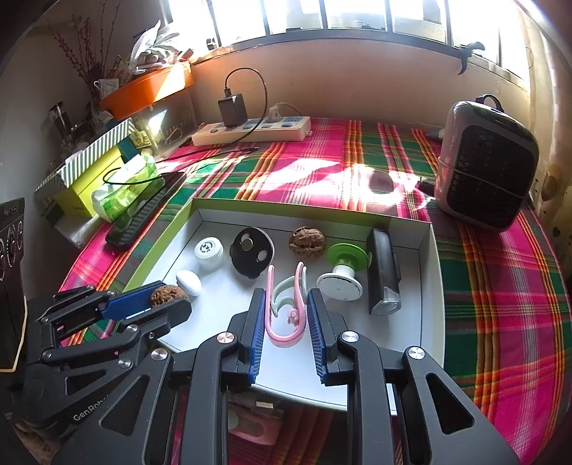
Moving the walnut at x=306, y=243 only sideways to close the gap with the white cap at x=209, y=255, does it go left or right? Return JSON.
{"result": "left"}
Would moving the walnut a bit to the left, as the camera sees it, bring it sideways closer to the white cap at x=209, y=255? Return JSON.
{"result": "yes"}
